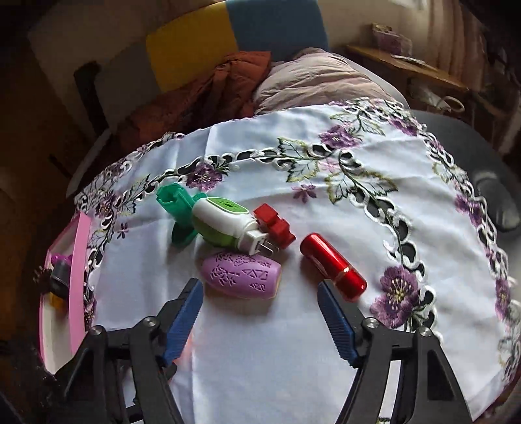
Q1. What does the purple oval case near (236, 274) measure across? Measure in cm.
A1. Maybe 3.8cm.

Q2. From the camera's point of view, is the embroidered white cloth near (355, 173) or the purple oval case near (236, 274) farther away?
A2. The embroidered white cloth.

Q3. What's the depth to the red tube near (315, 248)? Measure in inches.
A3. Around 6.7in.

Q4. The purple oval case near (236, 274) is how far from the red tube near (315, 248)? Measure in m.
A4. It comes to 0.072m.

